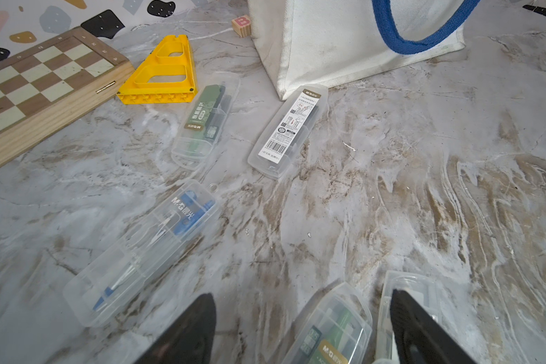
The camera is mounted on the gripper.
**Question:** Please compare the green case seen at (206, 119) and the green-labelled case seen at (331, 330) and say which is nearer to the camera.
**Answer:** It's the green-labelled case.

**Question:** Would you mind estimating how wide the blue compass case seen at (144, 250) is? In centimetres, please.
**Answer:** I'd say 4.7cm.

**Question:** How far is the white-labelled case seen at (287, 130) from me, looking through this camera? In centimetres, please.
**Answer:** About 26.2cm.

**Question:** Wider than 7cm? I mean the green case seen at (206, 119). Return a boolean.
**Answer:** False

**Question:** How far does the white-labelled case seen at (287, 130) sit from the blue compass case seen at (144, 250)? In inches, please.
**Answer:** Roughly 6.7in.

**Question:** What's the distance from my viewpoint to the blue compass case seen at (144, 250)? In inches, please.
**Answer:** Maybe 8.0in.

